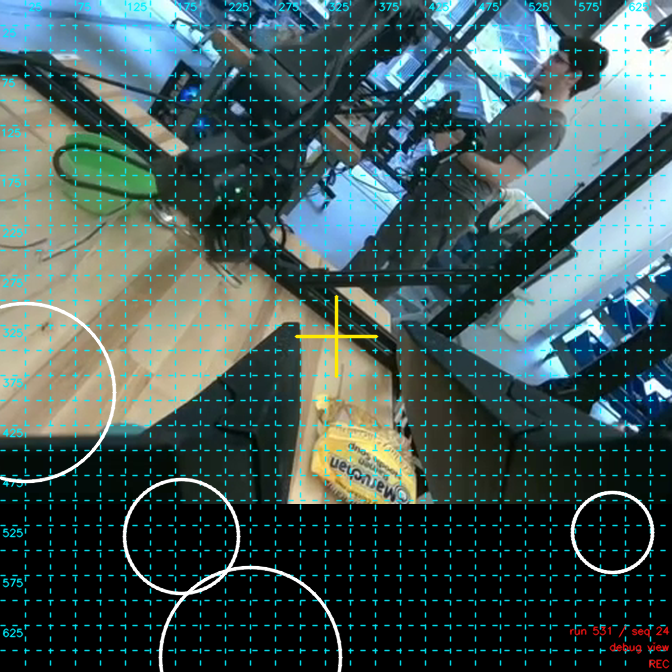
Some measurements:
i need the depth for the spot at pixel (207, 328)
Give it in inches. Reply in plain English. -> The camera's distance to the spot at pixel (207, 328) comes out to 20.7 in.
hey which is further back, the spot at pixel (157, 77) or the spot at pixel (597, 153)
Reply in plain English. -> Between the spot at pixel (157, 77) and the spot at pixel (597, 153), the one lying at greater depth is the spot at pixel (597, 153).
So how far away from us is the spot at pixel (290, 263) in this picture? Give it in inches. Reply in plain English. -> The spot at pixel (290, 263) appears at a camera distance of 28.6 in.
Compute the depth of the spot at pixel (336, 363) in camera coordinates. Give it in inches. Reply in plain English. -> The spot at pixel (336, 363) appears at a camera distance of 26.1 in.
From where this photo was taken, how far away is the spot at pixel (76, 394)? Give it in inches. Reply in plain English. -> The picture puts the spot at pixel (76, 394) at a depth of 14.2 in.
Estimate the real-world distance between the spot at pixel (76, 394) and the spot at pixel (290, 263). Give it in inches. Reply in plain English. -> The 3D distance between the spot at pixel (76, 394) and the spot at pixel (290, 263) comes to 16.0 in.
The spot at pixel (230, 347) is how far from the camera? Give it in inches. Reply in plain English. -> Measured from the camera, the spot at pixel (230, 347) is 20.7 in away.
